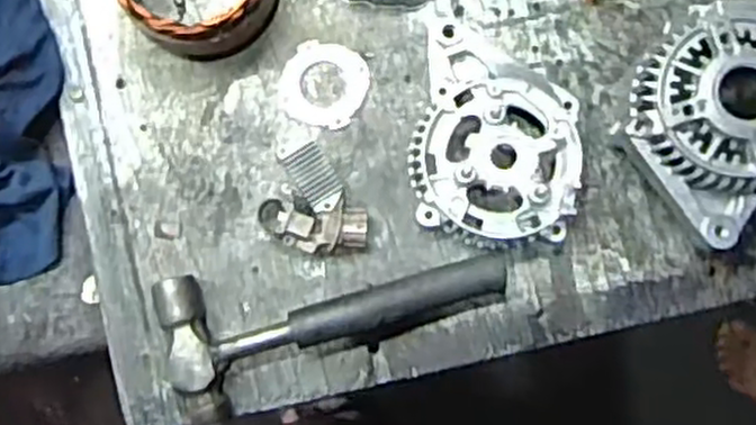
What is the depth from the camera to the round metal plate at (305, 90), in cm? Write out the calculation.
Opposite edges: (277, 87), (370, 86)
Physical size parallel to the image plane ≈ 6.9 cm
Apparent size = √((370 - 277)² + (87 - 86)²) = 93 px
Focal length ≈ 830 px
Distance from the camera = focal length × physical size / apparent size = 830 × 6.9 / 93 = 61.6 cm
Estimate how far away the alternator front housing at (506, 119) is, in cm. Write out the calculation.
Opposite edges: (478, 33), (478, 246)
Physical size parallel to the image plane ≈ 15.1 cm
Apparent size = 246 - 33 = 213 px
Distance from the camera = focal length × physical size / apparent size = 830 × 15.1 / 213 = 58.8 cm
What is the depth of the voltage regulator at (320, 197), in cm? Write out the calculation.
Opposite edges: (313, 139), (313, 256)
Physical size parallel to the image plane ≈ 8.5 cm
Apparent size = 256 - 139 = 117 px
Distance from the camera = focal length × physical size / apparent size = 830 × 8.5 / 117 = 60.3 cm
